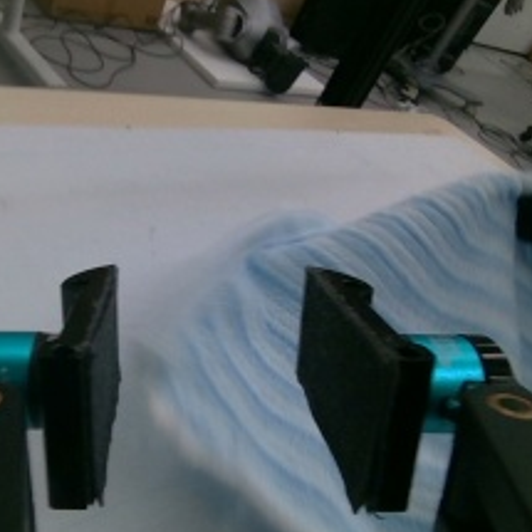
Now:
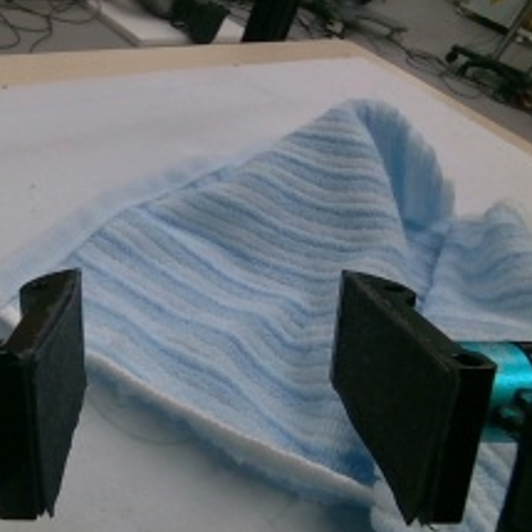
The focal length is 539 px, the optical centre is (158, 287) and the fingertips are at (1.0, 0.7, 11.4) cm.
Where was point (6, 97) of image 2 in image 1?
[128, 138]
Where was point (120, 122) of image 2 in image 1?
[230, 175]
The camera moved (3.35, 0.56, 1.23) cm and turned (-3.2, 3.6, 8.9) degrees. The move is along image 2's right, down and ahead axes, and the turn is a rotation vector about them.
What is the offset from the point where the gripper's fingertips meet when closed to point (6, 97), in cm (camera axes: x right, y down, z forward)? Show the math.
Same point in image 1: (128, 138)
Lens distortion: small
Without the rotation = (128, 138) rotated by (3.2, -3.6, -8.9) degrees = (68, 113)
Disparity in x = 68 − 6 = 62 px
Pixels from centre = 68 − 158 = -90 px
Depth = (focal length × move right − pixels from centre × move ahead) / disparity = (539 × 3.35 − (-90) × 1.23) / 62 = (1805.65 − (-110.7)) / 62 = 1916.35 / 62 = 30.9 cm
Right of the camera = (x − centre x) × depth / focal length = (6 − 158) × 30.9 / 539 = -8.7 cm
Down from the camera = (y − centre y) × depth / focal length = (97 − 287) × 30.9 / 539 = -10.9 cm
Offset = (right, down, depth) − fingertips = (-8.7, -10.9, 30.9) − (1.0, 0.7, 11.4) = (-9.7, -11.6, 19.5) cm
If I closed now, would that point be between the fingertips? no
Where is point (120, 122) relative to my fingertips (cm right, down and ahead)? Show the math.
Same point in image 1: (230, 175)
Lens distortion: small
Without the rotation = (230, 175) rotated by (3.2, -3.6, -8.9) degrees = (176, 137)
Disparity in x = 176 − 120 = 56 px
Pixels from centre = 176 − 158 = 18 px
Depth = (focal length × move right − pixels from centre × move ahead) / disparity = (539 × 3.35 − 18 × 1.23) / 56 = (1805.65 − 22.14) / 56 = 1783.51 / 56 = 31.8 cm
Right of the camera = (x − centre x) × depth / focal length = (120 − 158) × 31.8 / 539 = -2.2 cm
Down from the camera = (y − centre y) × depth / focal length = (122 − 287) × 31.8 / 539 = -9.7 cm
Offset = (right, down, depth) − fingertips = (-2.2, -9.7, 31.8) − (1.0, 0.7, 11.4) = (-3.2, -10.4, 20.4) cm
If I closed now, would that point be between the fingertips? no
